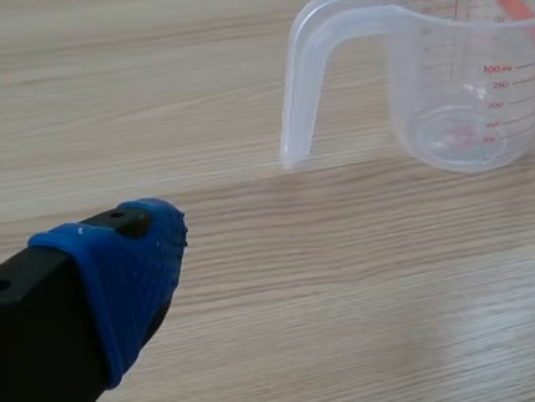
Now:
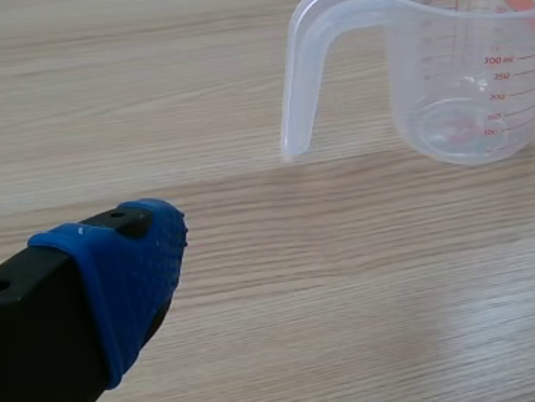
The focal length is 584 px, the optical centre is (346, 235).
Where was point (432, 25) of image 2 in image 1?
[431, 34]
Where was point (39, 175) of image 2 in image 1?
[40, 182]
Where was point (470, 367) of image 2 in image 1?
[469, 373]
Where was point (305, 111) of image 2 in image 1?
[305, 119]
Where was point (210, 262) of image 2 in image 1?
[210, 269]
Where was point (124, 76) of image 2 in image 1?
[125, 83]
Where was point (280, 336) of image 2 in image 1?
[279, 342]
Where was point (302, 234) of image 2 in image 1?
[302, 241]
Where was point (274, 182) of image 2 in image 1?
[274, 189]
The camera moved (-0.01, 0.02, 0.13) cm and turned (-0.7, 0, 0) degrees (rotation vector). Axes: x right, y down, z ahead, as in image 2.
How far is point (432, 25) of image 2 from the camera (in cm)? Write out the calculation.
Match in image 1: (431, 34)
Lens distortion: small
Without the rotation = (431, 34) rotated by (0.7, 0, 0) degrees = (431, 26)
Parallax in x = 431 - 432 = -1 px, too small to triangulate
Depth ≈ 23.0 cm
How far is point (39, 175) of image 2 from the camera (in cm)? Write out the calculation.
Match in image 1: (40, 182)
Lens distortion: small
Without the rotation = (40, 182) rotated by (0.7, 0, 0) degrees = (40, 175)
Parallax in x = 40 - 39 = 1 px, too small to triangulate
Depth ≈ 30.1 cm
